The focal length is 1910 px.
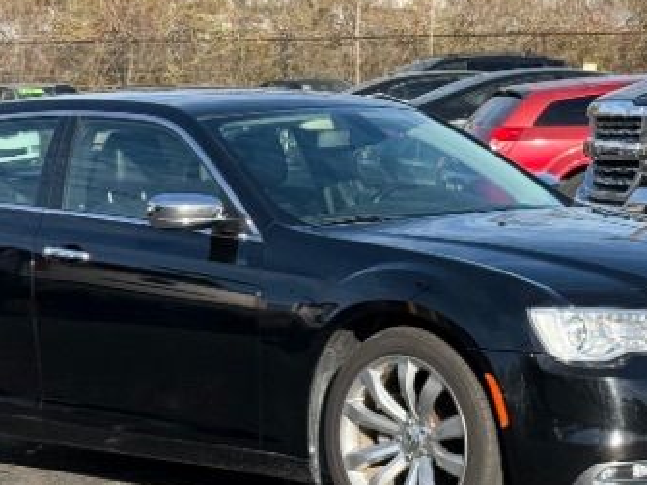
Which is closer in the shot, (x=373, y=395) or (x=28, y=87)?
(x=373, y=395)

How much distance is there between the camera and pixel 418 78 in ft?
74.5

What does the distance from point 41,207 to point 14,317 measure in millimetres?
456

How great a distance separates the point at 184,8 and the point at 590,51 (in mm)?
11265

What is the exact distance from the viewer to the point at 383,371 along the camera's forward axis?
647 centimetres

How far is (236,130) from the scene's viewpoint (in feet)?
24.3

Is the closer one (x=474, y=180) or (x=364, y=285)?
(x=364, y=285)

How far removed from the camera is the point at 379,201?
7274 millimetres

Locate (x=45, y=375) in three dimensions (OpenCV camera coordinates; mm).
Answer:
(-1085, 520, 7450)

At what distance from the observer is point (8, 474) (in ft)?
26.4

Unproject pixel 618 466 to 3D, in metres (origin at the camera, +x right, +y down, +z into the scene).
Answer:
(0.93, 0.71, 6.02)

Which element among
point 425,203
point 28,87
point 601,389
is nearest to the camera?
point 601,389

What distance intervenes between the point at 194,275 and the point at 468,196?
1218mm

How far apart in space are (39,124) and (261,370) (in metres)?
1.75

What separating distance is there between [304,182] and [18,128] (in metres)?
1.44

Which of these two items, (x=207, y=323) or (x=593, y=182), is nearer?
(x=207, y=323)

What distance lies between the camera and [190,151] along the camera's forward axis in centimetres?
733

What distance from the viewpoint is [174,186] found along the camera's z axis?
7.34m

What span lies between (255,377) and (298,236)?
52cm

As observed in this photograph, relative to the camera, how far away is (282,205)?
23.1 ft

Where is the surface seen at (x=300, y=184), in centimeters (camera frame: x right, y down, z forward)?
(-9, -22, 722)

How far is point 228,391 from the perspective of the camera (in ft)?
22.5

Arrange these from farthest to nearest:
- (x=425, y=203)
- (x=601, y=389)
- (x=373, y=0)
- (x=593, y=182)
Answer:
(x=373, y=0) > (x=593, y=182) > (x=425, y=203) > (x=601, y=389)
